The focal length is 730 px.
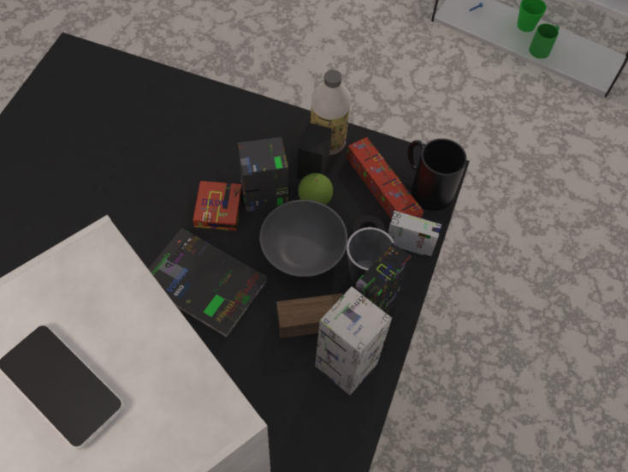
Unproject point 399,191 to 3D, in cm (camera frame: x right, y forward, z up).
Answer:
(15.3, 130.9, 7.9)

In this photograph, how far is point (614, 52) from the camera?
7.732 ft

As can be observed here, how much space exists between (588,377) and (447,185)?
2.769 feet

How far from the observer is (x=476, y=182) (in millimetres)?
2107

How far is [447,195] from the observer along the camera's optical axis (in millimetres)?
1301

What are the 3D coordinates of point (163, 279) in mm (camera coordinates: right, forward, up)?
(-252, 1233, -73)

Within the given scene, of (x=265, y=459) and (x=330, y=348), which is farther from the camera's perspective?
(x=330, y=348)

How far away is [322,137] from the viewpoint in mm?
1296

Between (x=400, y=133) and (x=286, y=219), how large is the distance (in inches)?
38.66

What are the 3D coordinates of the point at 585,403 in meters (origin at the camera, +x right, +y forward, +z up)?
(0.663, 1.798, -0.407)

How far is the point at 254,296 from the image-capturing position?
48.67 inches

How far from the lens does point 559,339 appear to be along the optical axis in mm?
1877

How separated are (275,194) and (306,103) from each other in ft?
3.273

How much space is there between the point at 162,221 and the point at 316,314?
0.338 meters

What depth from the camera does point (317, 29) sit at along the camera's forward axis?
2.383 metres

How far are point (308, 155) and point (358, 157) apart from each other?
104 mm

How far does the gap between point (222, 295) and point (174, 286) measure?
0.082 m

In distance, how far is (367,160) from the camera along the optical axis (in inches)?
52.75

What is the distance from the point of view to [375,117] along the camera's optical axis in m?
2.212
